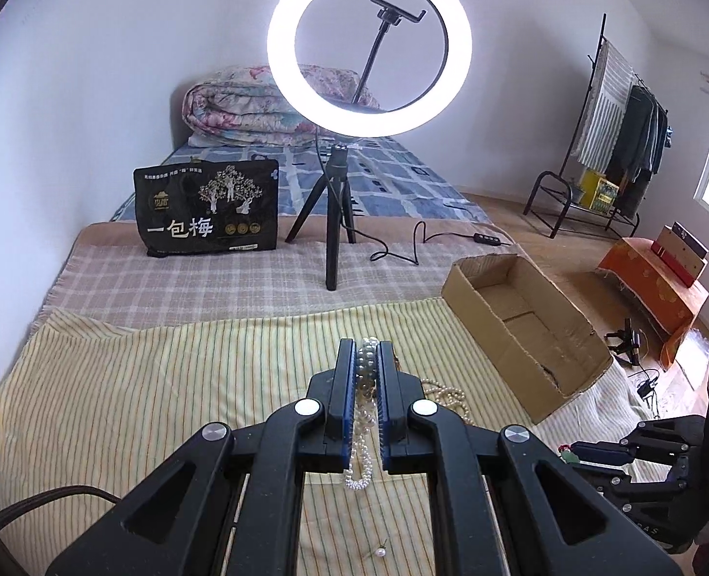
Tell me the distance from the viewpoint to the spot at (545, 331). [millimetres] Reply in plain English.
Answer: Roughly 414 millimeters.
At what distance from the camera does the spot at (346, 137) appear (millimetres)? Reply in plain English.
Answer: Roughly 354 millimeters.
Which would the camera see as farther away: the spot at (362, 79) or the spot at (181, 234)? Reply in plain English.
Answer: I think the spot at (181, 234).
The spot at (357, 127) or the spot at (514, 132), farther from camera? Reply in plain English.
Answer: It would be the spot at (514, 132).
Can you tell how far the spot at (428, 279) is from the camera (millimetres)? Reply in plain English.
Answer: 484 millimeters or so.
